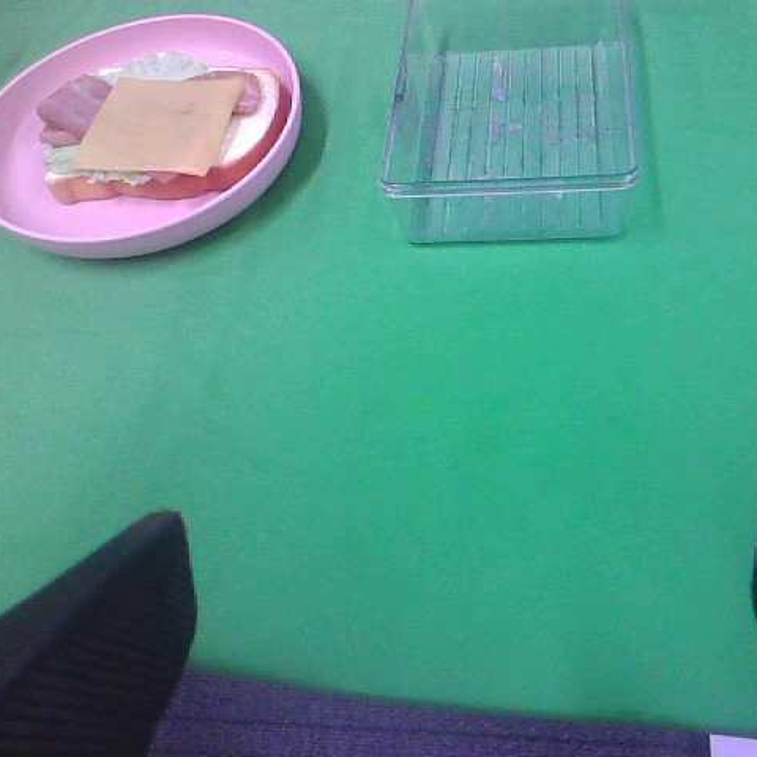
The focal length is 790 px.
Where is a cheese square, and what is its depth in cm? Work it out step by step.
Position in the image: (152, 125)
Opposite edges: (94, 120), (226, 127)
Apparent span = √((226 - 94)² + (127 - 120)²) = 132 px
Real span ≈ 8.5 cm
Depth = focal length · real span / apparent span = 790 · 8.5 / 132 = 50.9 cm
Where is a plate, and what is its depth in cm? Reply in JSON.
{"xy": [2, 166], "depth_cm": 49.4}
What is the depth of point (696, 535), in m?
0.333
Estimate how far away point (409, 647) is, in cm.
32.1
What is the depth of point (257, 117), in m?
0.478
